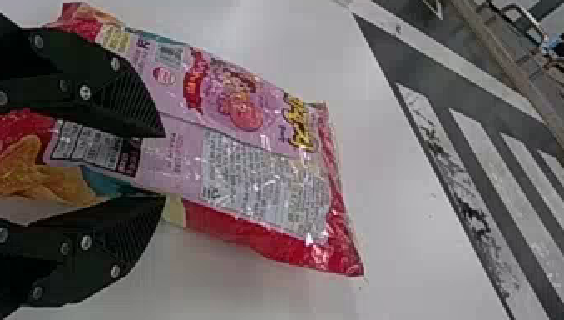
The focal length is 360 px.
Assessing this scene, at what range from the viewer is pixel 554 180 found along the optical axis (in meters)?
3.92

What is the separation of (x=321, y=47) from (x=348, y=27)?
14.9cm

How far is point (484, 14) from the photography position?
7.18 meters

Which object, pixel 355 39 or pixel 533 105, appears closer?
pixel 355 39

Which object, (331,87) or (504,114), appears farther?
(504,114)

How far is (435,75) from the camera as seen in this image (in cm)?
356.7

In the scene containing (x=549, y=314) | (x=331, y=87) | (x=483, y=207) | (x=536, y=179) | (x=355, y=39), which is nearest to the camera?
(x=331, y=87)

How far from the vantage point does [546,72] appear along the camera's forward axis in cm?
649.6

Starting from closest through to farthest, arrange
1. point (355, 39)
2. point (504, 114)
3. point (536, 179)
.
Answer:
point (355, 39) → point (536, 179) → point (504, 114)

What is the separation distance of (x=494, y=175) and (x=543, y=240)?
1.905ft

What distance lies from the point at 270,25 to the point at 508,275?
89.42 inches

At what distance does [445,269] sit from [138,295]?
32.0cm

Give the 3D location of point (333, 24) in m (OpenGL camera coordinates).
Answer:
(0.087, 0.230, -0.617)

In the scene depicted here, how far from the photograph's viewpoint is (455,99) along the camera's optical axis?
351.8 centimetres

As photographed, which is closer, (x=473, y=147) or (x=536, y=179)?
(x=473, y=147)

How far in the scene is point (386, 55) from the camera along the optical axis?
3105 millimetres

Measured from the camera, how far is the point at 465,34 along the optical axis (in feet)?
19.48

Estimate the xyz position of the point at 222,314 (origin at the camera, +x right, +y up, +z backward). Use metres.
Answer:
(-0.037, -0.095, -0.220)

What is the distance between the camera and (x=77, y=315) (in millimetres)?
179

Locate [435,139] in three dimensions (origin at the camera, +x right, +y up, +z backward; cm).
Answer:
(111.1, 15.1, -265.0)

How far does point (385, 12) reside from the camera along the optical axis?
3868 millimetres

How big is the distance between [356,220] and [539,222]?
3278 mm

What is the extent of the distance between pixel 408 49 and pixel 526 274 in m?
2.26
